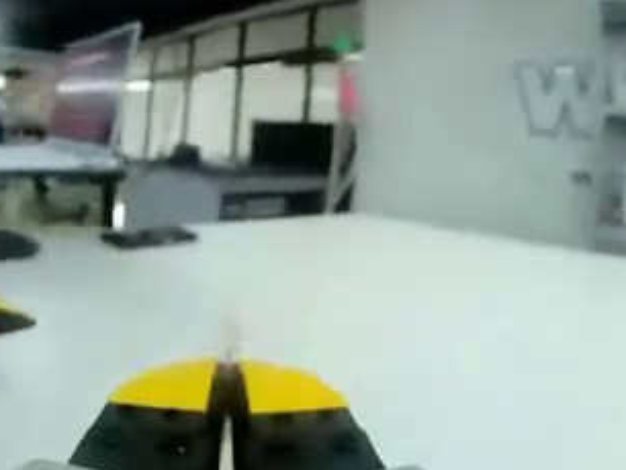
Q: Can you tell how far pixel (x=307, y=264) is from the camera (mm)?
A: 688 mm.
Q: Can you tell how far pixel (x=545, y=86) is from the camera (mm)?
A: 2315 mm.
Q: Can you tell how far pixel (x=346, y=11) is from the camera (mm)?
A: 3692 mm.
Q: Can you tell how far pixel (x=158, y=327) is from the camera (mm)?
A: 386 mm.
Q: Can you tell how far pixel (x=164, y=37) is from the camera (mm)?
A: 5046 mm.
